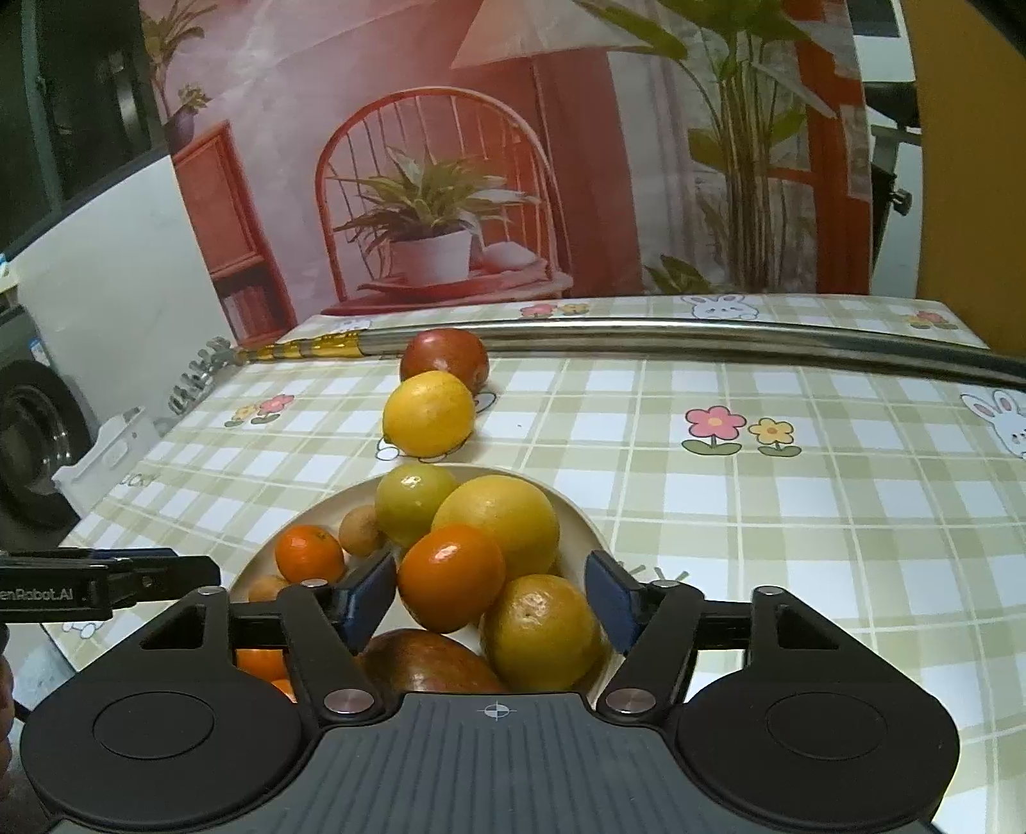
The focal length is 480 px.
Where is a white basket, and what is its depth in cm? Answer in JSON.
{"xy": [129, 435], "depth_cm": 103.9}
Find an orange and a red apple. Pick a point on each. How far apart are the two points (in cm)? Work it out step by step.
Orange: at (454, 571), depth ~ 13.3 cm
Red apple: at (447, 348), depth ~ 36.5 cm
Offset in the image plane ~ 11.6 cm
Depth offset = 36.5 - 13.3 = 23.2 cm
Straight-line distance = sqrt(offset in the image plane**2 + depth offset**2) = sqrt(11.6**2 + 23.2**2) = 25.9 cm
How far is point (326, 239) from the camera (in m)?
0.789
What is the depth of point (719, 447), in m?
0.286
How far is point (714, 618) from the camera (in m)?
0.082
